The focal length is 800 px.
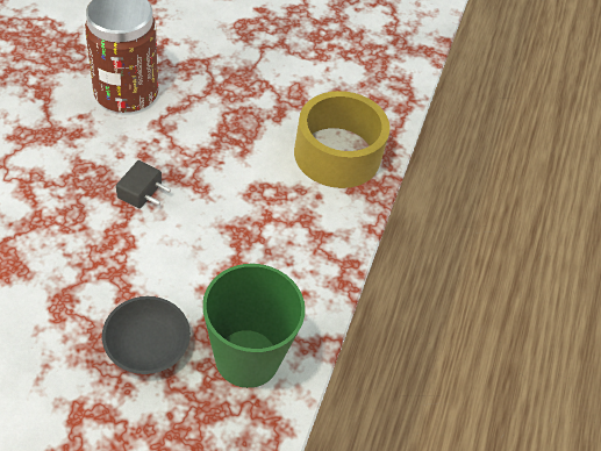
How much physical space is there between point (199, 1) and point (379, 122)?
31.0 cm

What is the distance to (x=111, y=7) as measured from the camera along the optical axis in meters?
0.79

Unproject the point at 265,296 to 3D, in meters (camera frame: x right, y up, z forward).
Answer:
(-0.030, -0.061, 0.681)

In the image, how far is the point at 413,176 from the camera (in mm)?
1685

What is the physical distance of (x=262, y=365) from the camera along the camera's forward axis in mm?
640

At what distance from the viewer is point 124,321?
703mm

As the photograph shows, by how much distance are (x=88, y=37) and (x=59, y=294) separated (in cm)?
26.4

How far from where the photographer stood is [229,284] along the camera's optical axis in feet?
2.17

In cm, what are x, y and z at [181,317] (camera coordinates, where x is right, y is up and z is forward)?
(-10.5, -8.2, 70.1)

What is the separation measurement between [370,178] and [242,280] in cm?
23.4

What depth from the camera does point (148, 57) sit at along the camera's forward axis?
0.81m

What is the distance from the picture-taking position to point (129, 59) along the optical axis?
79.9 cm

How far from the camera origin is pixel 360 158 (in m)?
0.80

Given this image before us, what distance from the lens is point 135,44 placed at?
2.592 feet

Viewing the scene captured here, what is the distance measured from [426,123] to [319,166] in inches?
39.74

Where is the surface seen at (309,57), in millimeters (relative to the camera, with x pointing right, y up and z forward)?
(10, 197, 947)
